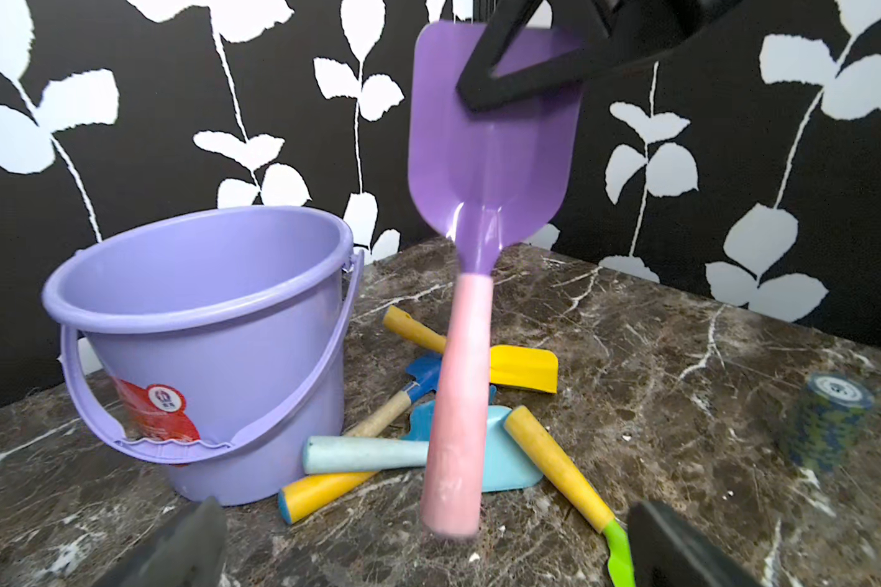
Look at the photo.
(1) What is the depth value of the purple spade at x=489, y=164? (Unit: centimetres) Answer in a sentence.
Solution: It's roughly 18.6 cm from the lens.
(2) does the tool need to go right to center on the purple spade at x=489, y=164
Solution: Yes.
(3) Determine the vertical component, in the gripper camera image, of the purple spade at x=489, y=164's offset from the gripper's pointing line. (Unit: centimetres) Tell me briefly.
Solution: 4.7 cm up relative to the gripper axis.
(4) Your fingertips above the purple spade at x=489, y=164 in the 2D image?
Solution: No.
